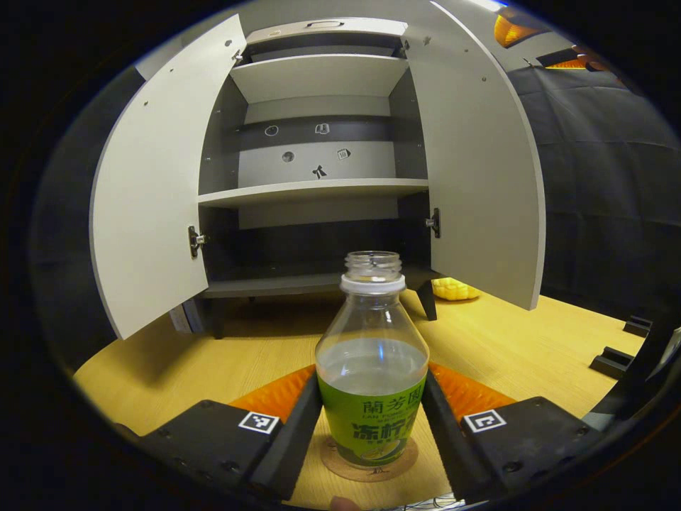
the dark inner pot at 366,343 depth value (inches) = No dark inner pot in this image.
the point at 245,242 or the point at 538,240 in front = point at 538,240
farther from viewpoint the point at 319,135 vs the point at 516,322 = point at 319,135
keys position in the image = Keys not visible.
